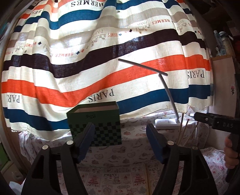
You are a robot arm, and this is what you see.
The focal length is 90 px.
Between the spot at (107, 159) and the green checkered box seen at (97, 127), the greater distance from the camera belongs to the spot at (107, 159).
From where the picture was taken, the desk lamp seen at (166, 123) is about 37.2 centimeters away.
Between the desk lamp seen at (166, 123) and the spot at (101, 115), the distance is 29.3 centimeters.
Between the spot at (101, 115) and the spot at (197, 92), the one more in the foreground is the spot at (101, 115).
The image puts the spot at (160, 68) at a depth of 37.2 centimeters.
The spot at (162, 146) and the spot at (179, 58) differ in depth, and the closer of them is the spot at (162, 146).
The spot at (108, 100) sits 42.5 centimeters from the camera.
